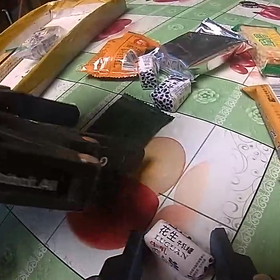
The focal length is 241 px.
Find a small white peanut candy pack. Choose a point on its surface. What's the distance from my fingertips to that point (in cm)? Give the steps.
Where the fingertips would meet: pixel (178, 241), depth ≈ 12.9 cm
Small white peanut candy pack: pixel (178, 253), depth ≈ 10.6 cm
Ahead = object depth - fingertip depth = 10.6 - 12.9 = -2.3 cm
Right of the fingertips ≈ 0.0 cm
Down from the fingertips ≈ -0.1 cm
Straight-line distance = sqrt(ahead^2 + right^2 + down^2) = sqrt((-2.3)^2 + 0.0^2 + (-0.1)^2) = 2.3 cm
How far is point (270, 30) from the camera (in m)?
0.229
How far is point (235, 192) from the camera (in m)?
0.141
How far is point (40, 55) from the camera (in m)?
0.253
